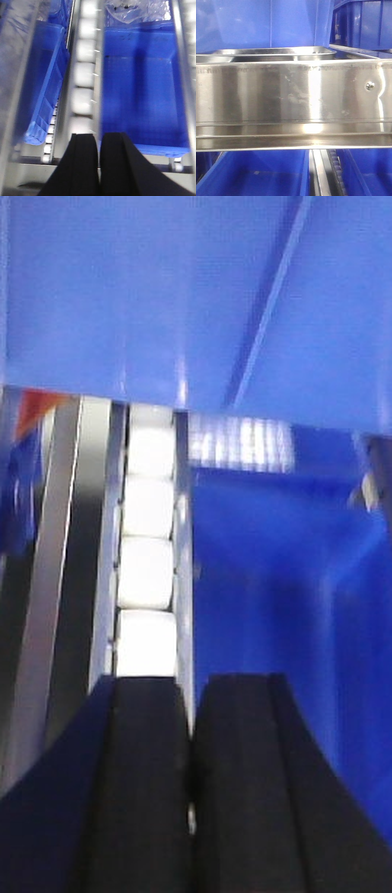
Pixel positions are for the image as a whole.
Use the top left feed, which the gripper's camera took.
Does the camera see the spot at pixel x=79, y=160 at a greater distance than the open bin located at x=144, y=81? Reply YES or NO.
NO
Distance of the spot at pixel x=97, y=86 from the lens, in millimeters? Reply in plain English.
I'd estimate 244 mm.
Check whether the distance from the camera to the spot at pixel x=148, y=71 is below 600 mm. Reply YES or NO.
NO
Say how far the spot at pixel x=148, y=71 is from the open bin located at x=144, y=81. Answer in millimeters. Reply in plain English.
Best guess: 48 mm.
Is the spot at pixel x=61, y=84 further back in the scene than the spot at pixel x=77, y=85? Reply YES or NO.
YES
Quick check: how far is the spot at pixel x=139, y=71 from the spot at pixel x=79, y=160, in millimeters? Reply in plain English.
My estimate is 748 mm.
